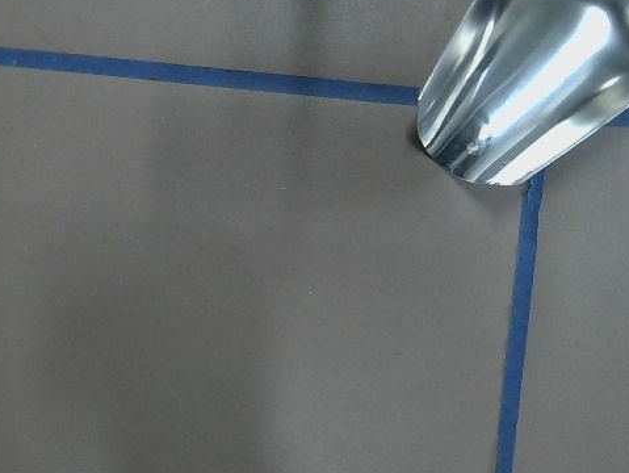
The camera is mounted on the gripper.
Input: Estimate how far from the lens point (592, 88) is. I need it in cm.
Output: 30.7 centimeters
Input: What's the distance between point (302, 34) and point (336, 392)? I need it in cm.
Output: 19.5 centimeters
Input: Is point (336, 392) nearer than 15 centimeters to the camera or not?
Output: nope
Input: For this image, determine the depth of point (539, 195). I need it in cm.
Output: 33.4 centimeters
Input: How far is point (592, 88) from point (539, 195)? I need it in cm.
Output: 5.9 centimeters
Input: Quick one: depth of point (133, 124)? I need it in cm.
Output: 32.8 centimeters
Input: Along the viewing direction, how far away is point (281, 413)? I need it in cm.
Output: 33.2 centimeters
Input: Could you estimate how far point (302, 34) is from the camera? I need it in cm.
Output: 33.0 centimeters
